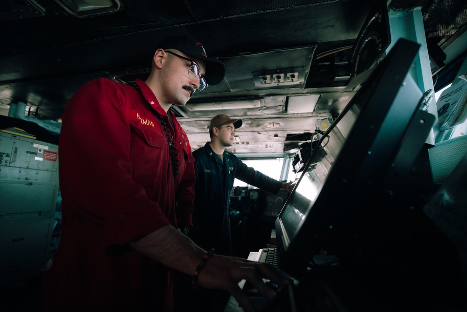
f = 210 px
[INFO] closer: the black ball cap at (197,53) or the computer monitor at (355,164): The computer monitor
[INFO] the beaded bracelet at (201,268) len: 7cm
